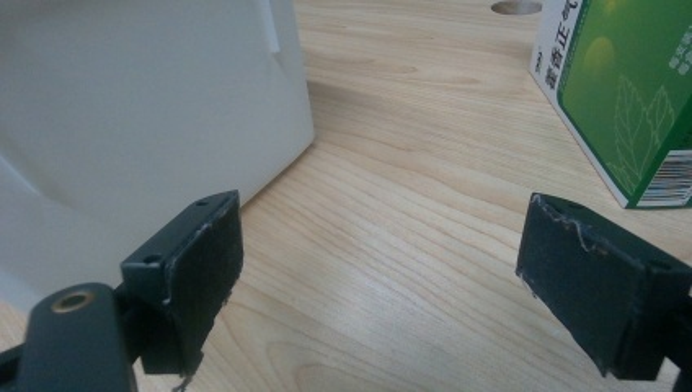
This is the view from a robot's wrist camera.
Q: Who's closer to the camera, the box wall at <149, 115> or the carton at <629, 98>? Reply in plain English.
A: Between the box wall at <149, 115> and the carton at <629, 98>, the lens is nearest to the box wall.
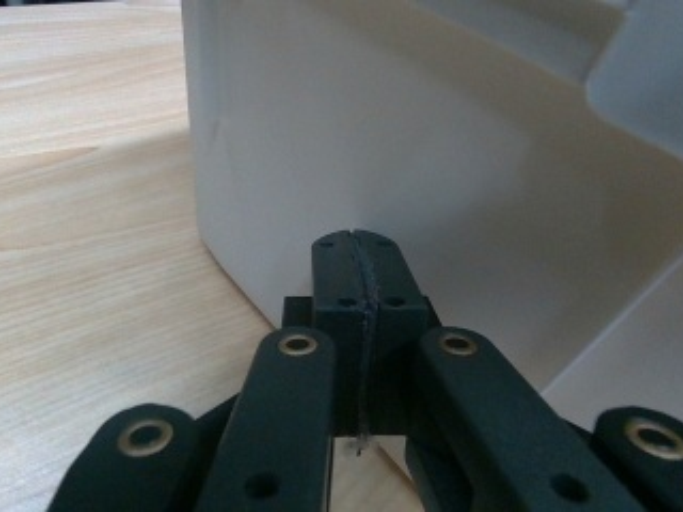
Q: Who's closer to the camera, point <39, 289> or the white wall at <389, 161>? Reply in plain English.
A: Between point <39, 289> and the white wall at <389, 161>, the lens is nearest to the white wall at <389, 161>.
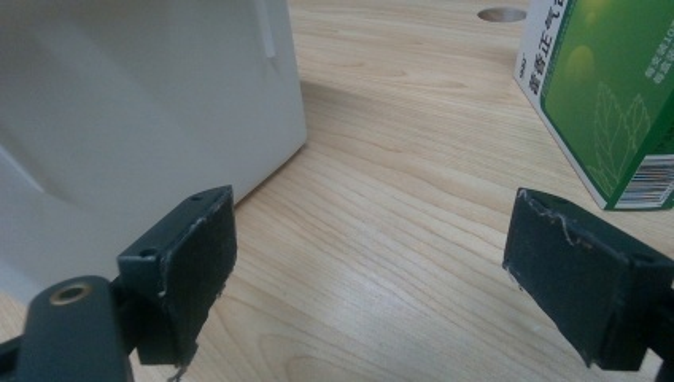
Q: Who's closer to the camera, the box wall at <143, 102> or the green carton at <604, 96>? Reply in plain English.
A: Between the box wall at <143, 102> and the green carton at <604, 96>, the lens is nearest to the box wall.
